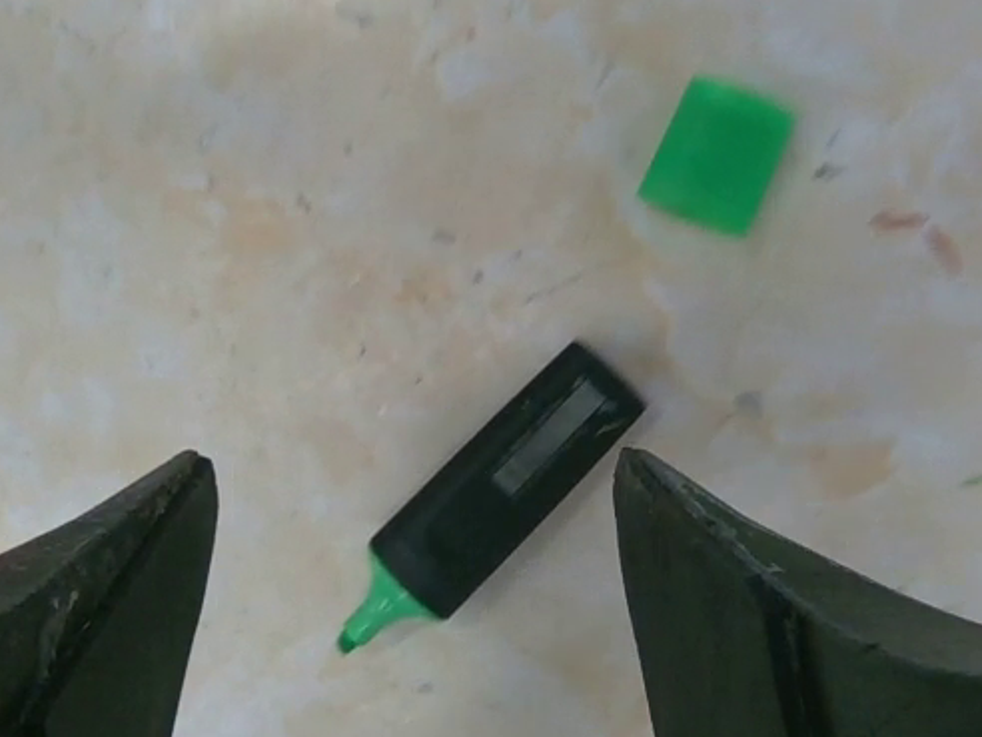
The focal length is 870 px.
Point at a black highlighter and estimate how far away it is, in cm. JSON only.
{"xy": [507, 502], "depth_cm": 20.7}
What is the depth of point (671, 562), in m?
0.117
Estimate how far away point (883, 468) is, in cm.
20.4
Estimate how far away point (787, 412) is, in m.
0.207
